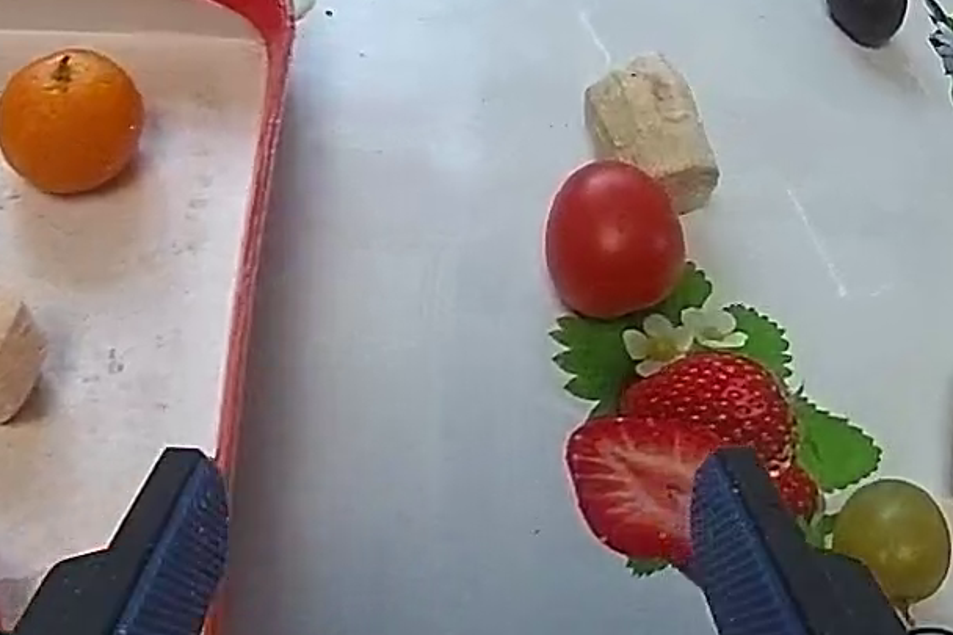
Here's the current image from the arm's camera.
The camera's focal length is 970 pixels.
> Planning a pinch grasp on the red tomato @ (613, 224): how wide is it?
~0.030 m
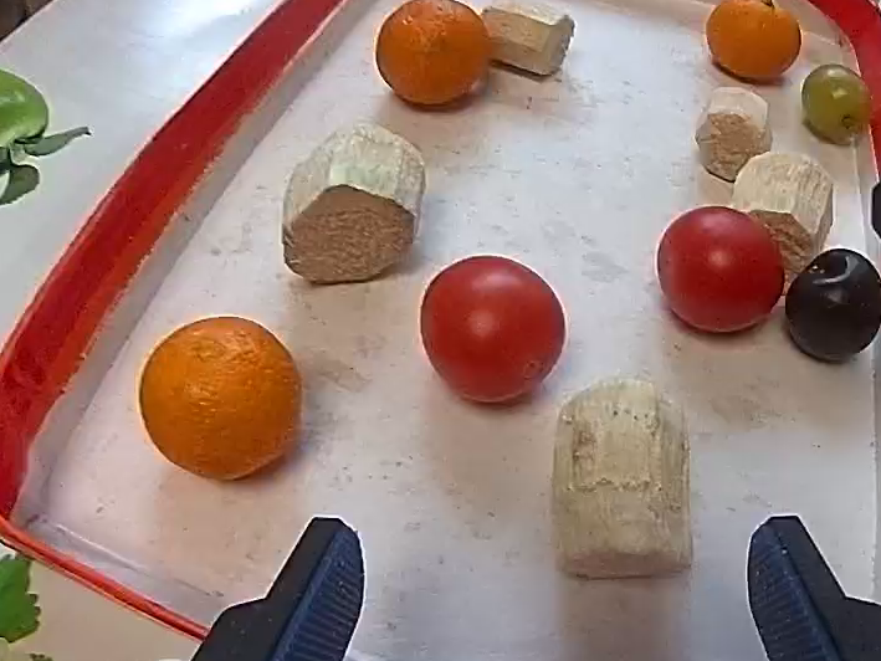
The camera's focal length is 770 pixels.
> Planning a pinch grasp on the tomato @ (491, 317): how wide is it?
~0.032 m
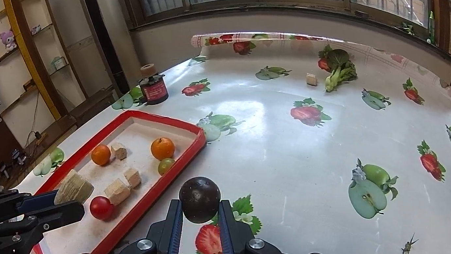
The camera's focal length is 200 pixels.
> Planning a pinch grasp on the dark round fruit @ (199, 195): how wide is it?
~0.024 m
